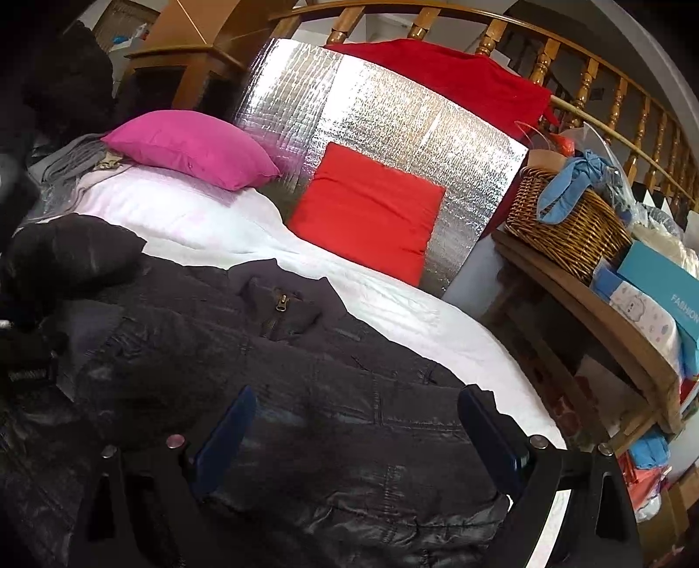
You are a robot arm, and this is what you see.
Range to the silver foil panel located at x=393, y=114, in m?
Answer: 0.706 meters
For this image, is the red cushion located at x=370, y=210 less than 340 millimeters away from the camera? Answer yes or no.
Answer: No
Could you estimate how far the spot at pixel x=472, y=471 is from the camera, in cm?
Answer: 19.5 centimeters
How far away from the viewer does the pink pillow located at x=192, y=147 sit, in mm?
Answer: 363 millimeters
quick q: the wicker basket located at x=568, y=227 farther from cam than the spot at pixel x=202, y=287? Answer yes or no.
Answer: Yes
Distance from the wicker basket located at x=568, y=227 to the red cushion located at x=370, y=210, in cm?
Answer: 54.0 centimeters
